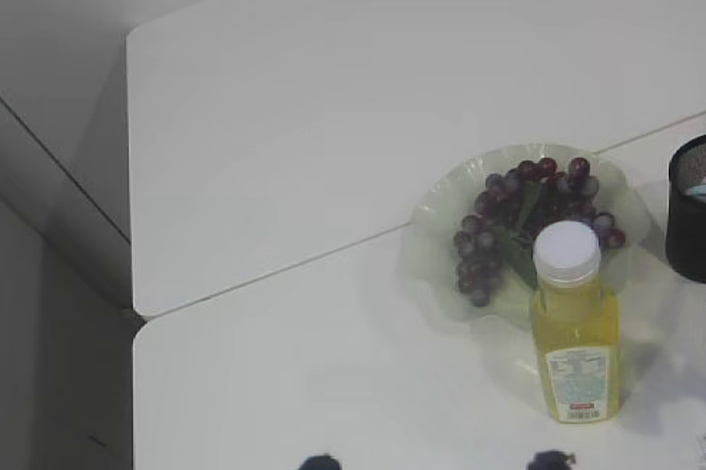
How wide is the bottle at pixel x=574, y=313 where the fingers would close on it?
57 mm
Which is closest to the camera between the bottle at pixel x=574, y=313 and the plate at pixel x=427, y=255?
the bottle
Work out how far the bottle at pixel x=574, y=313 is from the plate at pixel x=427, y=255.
239 mm
